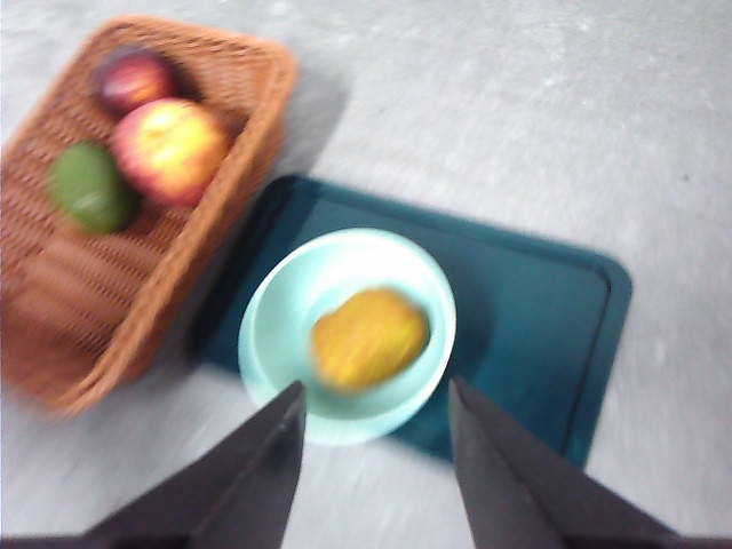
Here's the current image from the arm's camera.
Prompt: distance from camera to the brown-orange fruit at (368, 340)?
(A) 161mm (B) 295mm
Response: B

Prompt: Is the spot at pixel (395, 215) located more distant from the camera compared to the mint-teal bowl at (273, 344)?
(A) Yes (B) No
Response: A

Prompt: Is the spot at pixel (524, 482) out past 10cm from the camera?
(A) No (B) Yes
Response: A

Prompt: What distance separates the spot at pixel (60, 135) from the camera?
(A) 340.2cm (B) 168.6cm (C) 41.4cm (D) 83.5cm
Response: C

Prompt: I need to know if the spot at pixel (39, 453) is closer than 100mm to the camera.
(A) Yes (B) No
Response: B

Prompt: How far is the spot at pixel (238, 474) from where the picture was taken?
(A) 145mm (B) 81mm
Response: B

